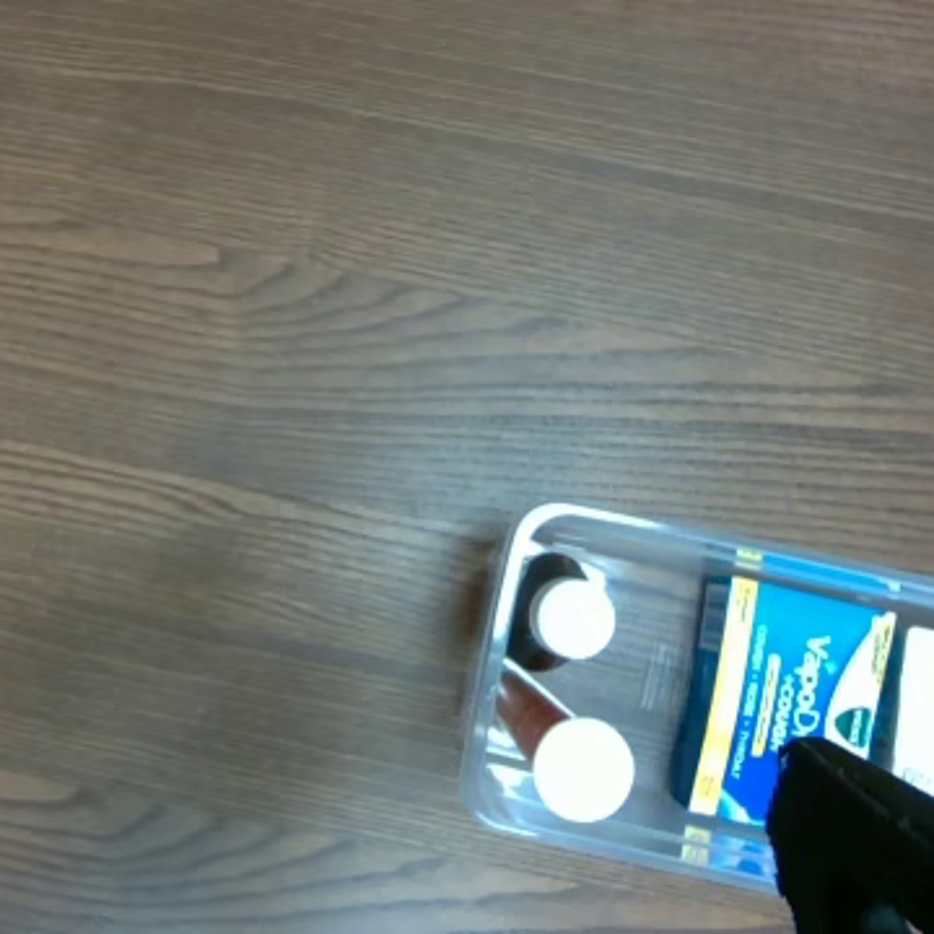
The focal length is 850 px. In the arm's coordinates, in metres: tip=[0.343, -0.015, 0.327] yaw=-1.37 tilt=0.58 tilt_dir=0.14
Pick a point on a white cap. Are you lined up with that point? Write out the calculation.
White cap: at (585, 761)
Where the gripper would land: (333, 615)
Offset right in the picture: about 0.085 m
Offset up in the picture: about -0.041 m
Picture right, in the arm's axes = (cos(yaw), sin(yaw)) = (cos(-1.37), sin(-1.37)) = (0.199, -0.980)
Picture up, in the arm's axes = (-sin(yaw), cos(yaw)) = (0.980, 0.199)
Move = offset right * picture right + offset up * picture up = 0.085 * (0.199, -0.980) + (-0.041) * (0.980, 0.199) = (-0.023, -0.091) m
Target = tip + move = (0.343, -0.015) + (-0.023, -0.091) = (0.320, -0.106) m
Length of the move = sqrt((-0.023)^2 + (-0.091)^2) = 0.094 m
Lined up (within 0.02 m)? 0.094 >= 0.02, so no
